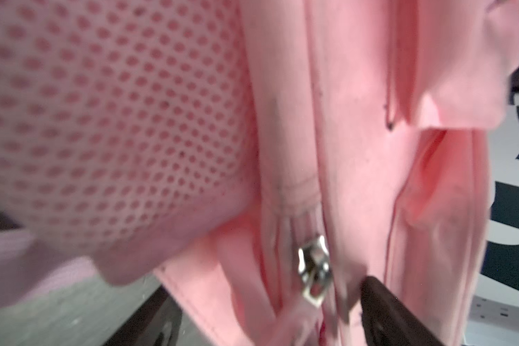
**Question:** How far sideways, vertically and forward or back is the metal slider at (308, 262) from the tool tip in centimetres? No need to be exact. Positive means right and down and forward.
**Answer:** 1, -2, 0

